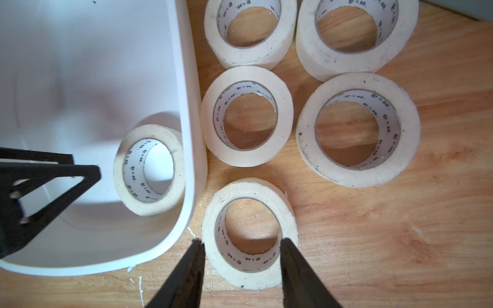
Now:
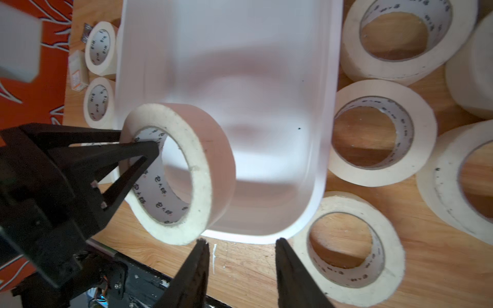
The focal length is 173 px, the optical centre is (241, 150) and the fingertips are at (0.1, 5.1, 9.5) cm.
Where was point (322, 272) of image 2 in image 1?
[236, 265]
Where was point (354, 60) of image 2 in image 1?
[218, 52]
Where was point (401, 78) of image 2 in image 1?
[257, 61]
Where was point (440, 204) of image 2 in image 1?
[310, 164]
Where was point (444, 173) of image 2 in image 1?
[305, 135]
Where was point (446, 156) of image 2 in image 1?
[303, 120]
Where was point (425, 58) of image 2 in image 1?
[270, 40]
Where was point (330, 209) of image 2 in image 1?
[228, 198]
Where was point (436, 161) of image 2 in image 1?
[298, 127]
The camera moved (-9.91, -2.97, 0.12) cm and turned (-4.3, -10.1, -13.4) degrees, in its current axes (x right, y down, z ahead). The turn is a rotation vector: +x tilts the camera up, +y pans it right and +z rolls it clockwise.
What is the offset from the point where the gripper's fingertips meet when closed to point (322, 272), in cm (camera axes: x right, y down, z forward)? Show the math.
Same point in image 1: (236, 265)
Lens distortion: small
Corrected for the turn = (236, 265) rotated by (4.3, 10.1, 13.4) degrees = (242, 246)
Parallax in x = 242 - 322 = -80 px
Pixels from centre = 242 - 241 = 1 px
Depth = (focal length × move right - pixels from centre × move ahead) / parallax = (173 × (-9.91) - 1 × 0.12) / (-80) = (-1714.43 - 0.12) / (-80) = -1714.55 / (-80) = 21.4 cm
Right of the camera ≈ 10.1 cm
Down from the camera ≈ 14.1 cm
Offset = (right, down, depth) - fingertips = (10.1, 14.1, 21.4) - (0.1, 5.1, 9.5) = (10.0, 9.0, 11.9) cm
Between the fingers? no
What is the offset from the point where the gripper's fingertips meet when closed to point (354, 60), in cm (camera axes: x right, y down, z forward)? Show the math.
Same point in image 1: (218, 52)
Lens distortion: small
Corrected for the turn = (218, 52) rotated by (4.3, 10.1, 13.4) degrees = (274, 34)
Parallax in x = 274 - 354 = -80 px
Pixels from centre = 274 - 241 = 33 px
Depth = (focal length × move right - pixels from centre × move ahead) / parallax = (173 × (-9.91) - 33 × 0.12) / (-80) = (-1714.43 - 3.96) / (-80) = -1718.39 / (-80) = 21.5 cm
Right of the camera ≈ 14.1 cm
Down from the camera ≈ -10.4 cm
Offset = (right, down, depth) - fingertips = (14.1, -10.4, 21.5) - (0.1, 5.1, 9.5) = (14.0, -15.5, 12.0) cm
Between the fingers? no
